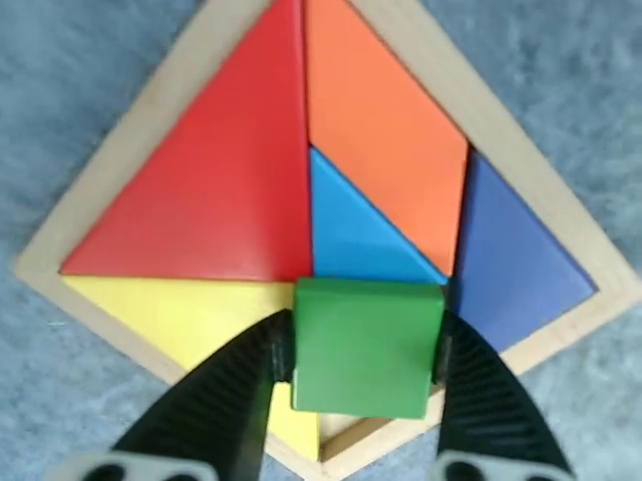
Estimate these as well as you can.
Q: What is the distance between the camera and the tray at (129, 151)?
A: about 0.107 metres
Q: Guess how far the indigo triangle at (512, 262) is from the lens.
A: about 0.114 metres
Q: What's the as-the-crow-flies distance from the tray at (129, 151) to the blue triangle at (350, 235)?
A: about 0.056 metres
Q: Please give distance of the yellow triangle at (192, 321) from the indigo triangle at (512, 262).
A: about 0.087 metres
